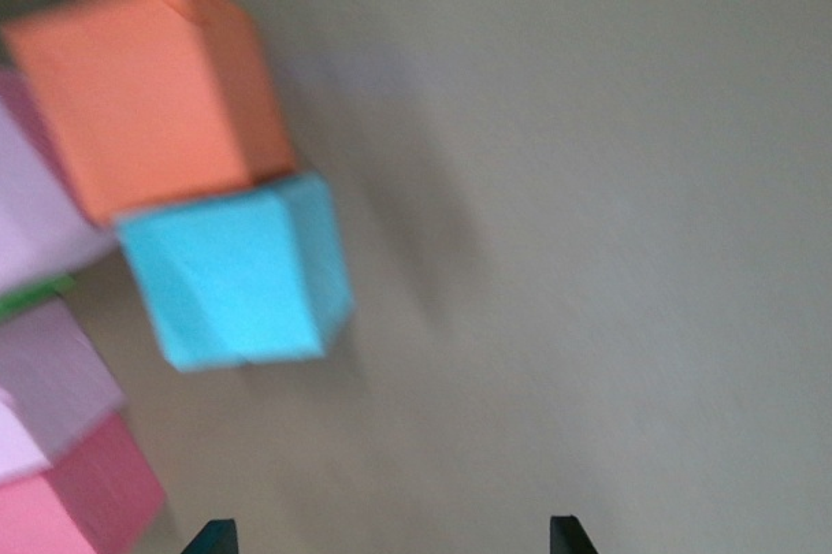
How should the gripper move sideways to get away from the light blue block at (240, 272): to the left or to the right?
right
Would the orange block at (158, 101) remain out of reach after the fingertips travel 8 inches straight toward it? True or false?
false
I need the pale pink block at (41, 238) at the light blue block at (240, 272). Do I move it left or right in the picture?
right
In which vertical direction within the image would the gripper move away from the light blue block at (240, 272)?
down
